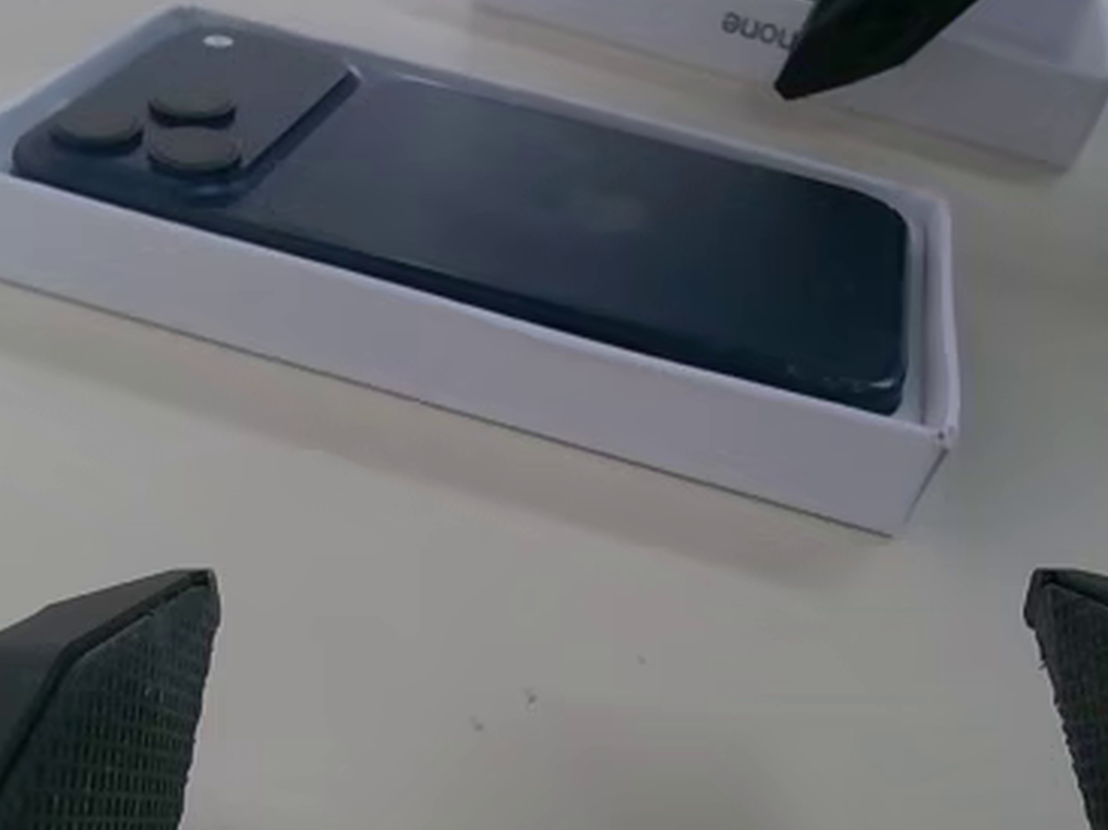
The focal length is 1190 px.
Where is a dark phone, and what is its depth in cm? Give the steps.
Pixel: (285, 143)
Opposite edges: (95, 89), (903, 315)
Size in the image = sqrt((903 - 95)**2 + (315 - 89)**2) = 839 px
Actual size ~ 14.9 cm
Distance = focal length * actual size / size in the image = 1190 * 14.9 / 839 = 21.1 cm
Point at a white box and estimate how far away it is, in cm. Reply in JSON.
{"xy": [849, 466], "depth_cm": 18.4}
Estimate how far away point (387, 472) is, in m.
0.19
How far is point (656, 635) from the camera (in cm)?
17.1
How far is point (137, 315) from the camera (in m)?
0.20
